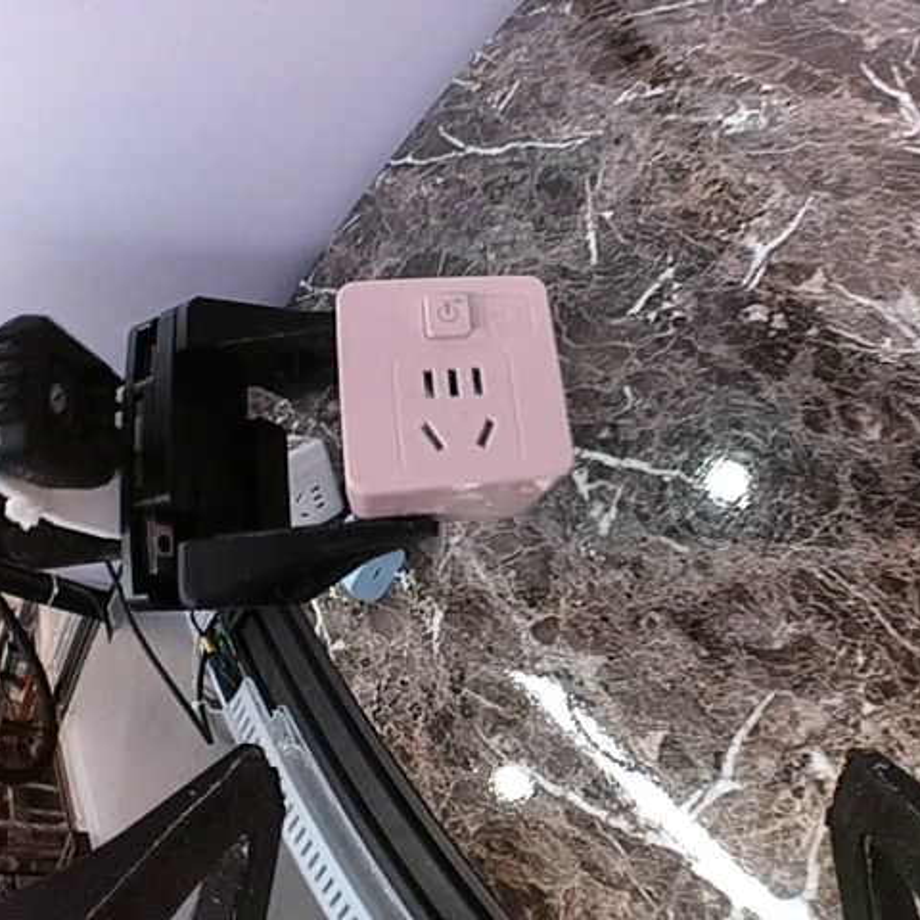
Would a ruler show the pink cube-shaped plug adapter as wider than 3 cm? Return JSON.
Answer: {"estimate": true}
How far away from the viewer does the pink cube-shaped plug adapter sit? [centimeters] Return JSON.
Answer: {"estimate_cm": 16.6}
